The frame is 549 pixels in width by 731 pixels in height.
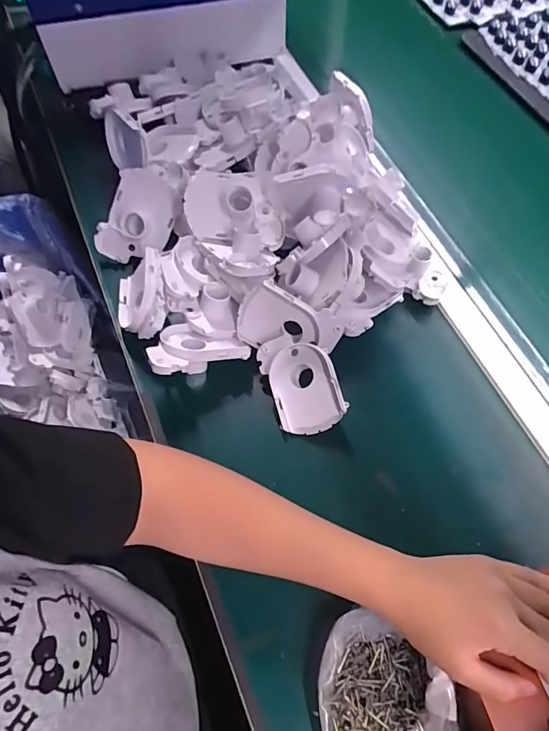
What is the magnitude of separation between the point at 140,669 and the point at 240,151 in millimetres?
535

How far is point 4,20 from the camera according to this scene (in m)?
0.780

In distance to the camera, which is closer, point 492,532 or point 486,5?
point 492,532

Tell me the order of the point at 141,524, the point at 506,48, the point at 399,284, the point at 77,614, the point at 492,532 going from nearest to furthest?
1. the point at 77,614
2. the point at 141,524
3. the point at 492,532
4. the point at 399,284
5. the point at 506,48

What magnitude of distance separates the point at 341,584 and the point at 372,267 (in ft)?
0.995

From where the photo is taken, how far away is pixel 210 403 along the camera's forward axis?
438mm

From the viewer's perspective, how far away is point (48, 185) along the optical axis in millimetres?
872

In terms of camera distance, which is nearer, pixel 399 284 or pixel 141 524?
pixel 141 524

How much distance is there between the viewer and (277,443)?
412 millimetres

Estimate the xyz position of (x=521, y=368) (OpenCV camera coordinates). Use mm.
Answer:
(283, 6, 468)

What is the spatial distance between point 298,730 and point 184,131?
632 mm

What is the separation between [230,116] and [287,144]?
7.9 centimetres

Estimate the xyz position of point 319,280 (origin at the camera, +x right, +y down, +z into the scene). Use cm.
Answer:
(4.9, -8.3, 45.7)

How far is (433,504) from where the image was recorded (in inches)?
14.86

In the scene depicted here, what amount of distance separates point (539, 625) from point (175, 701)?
0.309 m

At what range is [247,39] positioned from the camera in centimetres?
65.9

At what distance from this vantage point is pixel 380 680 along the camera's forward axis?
29.1cm

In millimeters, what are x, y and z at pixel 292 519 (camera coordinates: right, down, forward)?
(14, 119, 311)

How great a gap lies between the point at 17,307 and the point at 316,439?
50.2 centimetres

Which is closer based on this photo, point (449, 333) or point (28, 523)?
point (28, 523)

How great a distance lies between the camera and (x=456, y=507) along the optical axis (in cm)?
37.7

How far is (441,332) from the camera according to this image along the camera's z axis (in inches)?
19.45

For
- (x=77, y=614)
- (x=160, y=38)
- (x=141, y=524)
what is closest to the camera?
(x=77, y=614)
